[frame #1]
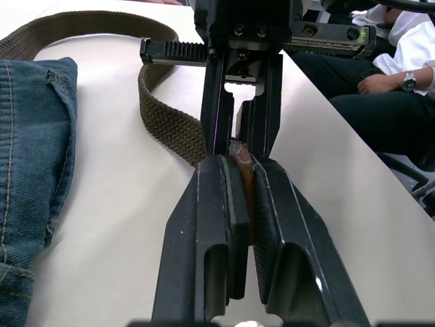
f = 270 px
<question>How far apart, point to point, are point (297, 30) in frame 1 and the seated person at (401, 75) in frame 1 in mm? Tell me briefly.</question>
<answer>Straight line: 982 mm.</answer>
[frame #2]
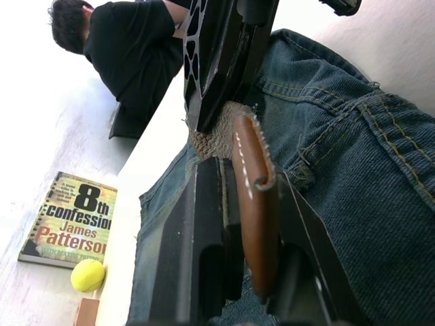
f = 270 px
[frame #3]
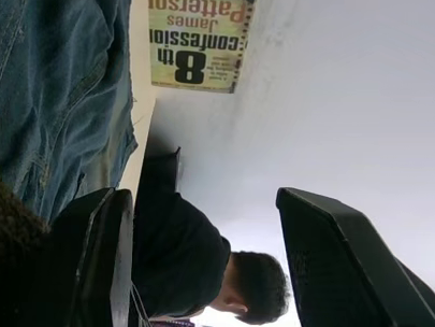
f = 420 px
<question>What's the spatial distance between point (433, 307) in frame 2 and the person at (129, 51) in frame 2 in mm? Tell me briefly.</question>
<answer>Looks like 984 mm.</answer>
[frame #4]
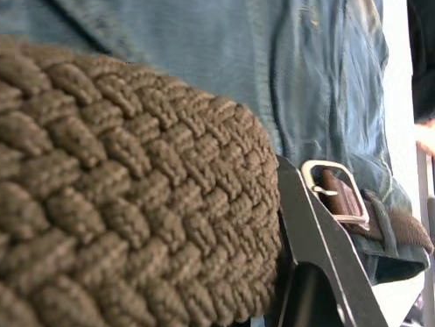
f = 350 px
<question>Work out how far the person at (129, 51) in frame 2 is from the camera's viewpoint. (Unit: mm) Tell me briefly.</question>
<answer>Somewhere near 899 mm.</answer>
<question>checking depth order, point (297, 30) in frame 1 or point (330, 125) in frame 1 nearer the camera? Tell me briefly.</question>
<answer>Point (297, 30) in frame 1 sits closer.</answer>
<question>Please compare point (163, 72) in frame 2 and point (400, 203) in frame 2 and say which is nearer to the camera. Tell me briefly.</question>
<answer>Point (400, 203) in frame 2.</answer>
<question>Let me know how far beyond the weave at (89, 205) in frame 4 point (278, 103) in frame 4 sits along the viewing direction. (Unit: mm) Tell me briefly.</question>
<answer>by 162 mm</answer>
